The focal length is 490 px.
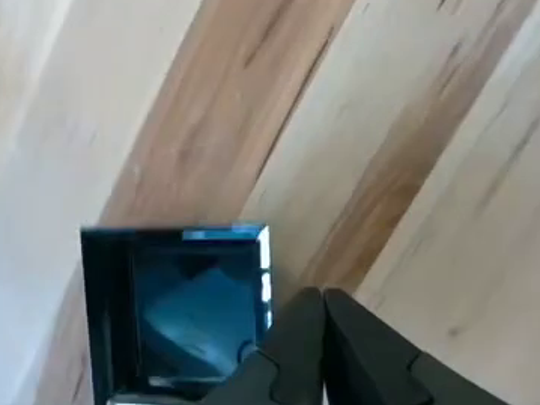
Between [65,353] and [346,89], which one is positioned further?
[65,353]

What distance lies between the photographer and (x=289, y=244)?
0.15 metres

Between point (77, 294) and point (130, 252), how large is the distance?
3.7cm

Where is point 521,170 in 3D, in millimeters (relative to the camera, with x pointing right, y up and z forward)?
(69, 9, 131)

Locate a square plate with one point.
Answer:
[181,309]

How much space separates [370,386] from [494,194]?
8.7cm

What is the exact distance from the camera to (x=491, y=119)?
0.13 meters

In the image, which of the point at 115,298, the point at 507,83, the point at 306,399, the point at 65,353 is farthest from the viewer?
the point at 65,353

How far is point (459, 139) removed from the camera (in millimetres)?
135

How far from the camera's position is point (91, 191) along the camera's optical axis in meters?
0.17

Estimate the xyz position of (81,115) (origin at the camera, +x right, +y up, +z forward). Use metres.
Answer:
(-0.064, 0.029, 0.169)

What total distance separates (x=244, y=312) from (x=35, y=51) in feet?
0.38

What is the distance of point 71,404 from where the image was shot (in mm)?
176

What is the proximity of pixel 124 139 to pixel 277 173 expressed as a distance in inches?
2.13

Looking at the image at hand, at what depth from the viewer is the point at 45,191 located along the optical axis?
6.86 inches

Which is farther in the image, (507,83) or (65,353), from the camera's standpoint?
(65,353)

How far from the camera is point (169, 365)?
154 mm

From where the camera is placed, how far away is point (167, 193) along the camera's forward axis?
0.16m
